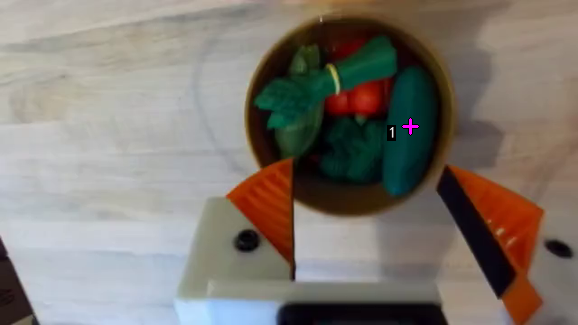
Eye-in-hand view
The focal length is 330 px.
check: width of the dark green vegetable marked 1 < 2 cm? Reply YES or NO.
NO.
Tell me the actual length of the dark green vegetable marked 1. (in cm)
8.5
